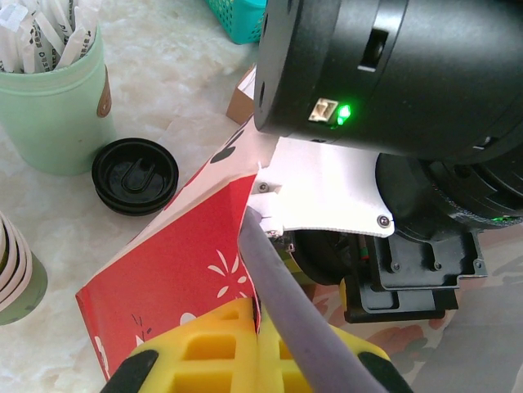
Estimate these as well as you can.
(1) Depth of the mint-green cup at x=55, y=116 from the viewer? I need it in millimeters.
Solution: 275 mm
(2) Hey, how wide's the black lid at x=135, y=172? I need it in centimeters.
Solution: 8.8 cm
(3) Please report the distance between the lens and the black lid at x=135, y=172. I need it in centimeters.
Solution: 36.8 cm
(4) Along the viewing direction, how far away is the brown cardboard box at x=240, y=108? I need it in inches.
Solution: 17.1 in
